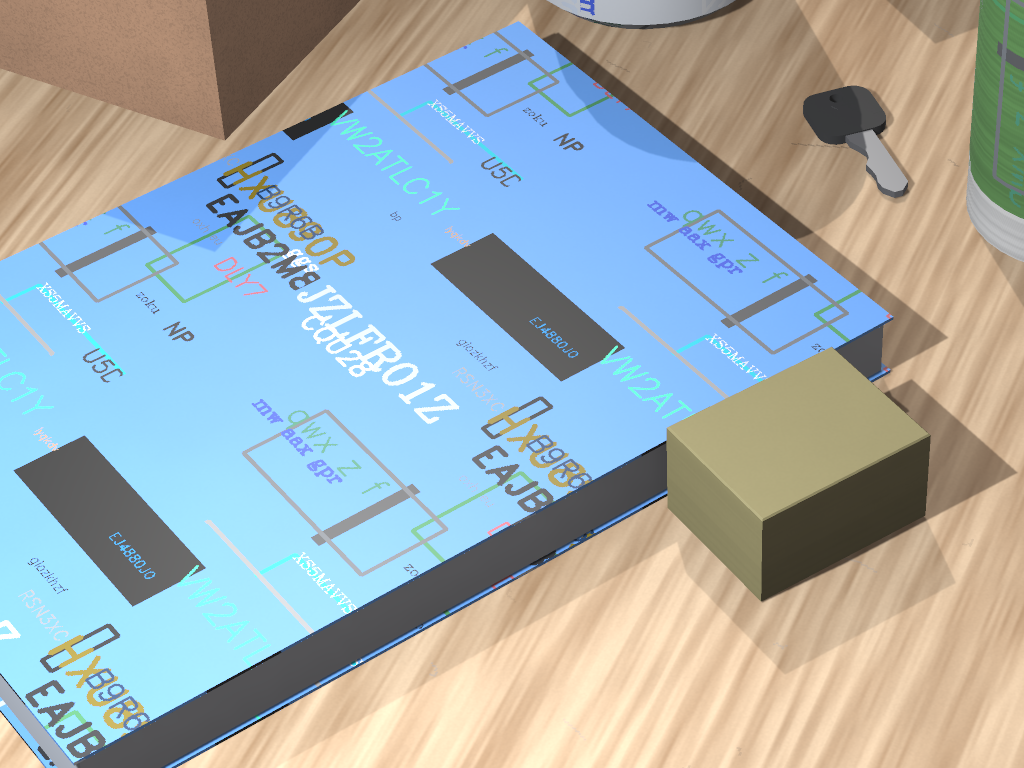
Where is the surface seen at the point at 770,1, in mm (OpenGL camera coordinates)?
(79, 117, -936)

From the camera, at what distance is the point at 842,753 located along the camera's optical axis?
2.353 ft

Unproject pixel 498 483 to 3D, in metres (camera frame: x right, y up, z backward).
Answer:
(-0.003, -0.025, -0.760)

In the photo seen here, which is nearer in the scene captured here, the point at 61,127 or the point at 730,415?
the point at 730,415

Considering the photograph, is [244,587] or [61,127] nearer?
[244,587]

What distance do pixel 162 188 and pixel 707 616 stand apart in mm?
208

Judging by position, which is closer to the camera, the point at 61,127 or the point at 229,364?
the point at 229,364

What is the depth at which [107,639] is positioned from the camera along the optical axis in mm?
727

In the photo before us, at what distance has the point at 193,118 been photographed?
899mm

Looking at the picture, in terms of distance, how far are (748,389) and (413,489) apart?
0.088 m

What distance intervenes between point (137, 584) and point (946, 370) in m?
0.224

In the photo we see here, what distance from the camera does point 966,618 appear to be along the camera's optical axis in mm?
747

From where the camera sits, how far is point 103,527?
0.755 metres

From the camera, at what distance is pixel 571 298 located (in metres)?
0.810

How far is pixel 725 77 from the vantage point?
0.910m

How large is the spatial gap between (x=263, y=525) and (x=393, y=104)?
169 millimetres

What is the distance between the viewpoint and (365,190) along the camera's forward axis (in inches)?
33.33
